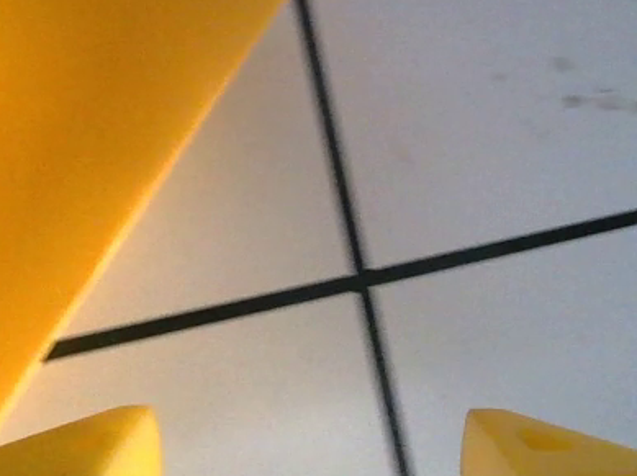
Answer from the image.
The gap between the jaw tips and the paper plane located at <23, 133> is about 8 centimeters.
